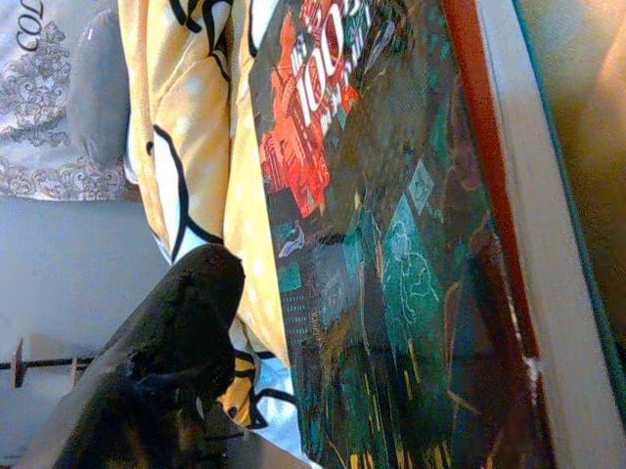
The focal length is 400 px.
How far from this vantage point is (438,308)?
0.280 feet

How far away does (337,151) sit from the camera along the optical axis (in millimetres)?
133

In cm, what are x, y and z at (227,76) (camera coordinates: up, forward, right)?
(11.0, 27.8, -5.9)

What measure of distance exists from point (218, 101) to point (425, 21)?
20.9cm

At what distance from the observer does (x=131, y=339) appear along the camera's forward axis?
67 mm

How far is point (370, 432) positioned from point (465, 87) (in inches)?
3.91

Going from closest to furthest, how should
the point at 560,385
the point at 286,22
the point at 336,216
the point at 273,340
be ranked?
the point at 560,385
the point at 336,216
the point at 286,22
the point at 273,340

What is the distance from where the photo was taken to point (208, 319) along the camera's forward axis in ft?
0.271

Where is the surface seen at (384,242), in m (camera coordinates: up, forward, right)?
(-0.003, 0.108, 0.020)

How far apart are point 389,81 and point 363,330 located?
72mm

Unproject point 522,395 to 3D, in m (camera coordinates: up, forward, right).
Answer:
(-0.027, 0.066, 0.035)

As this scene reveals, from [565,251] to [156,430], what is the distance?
7.2cm

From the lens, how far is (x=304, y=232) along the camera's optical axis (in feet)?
0.547

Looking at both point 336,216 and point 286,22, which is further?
point 286,22

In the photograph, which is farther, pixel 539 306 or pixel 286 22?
pixel 286 22

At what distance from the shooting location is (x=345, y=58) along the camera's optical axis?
0.123m

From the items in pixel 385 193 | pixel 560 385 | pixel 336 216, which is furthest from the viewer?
pixel 336 216

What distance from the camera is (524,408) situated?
0.215 ft

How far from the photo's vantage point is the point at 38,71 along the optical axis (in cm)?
117.4

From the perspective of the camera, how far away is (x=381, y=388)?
113 mm

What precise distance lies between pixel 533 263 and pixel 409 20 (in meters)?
0.062

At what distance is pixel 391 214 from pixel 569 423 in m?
0.058
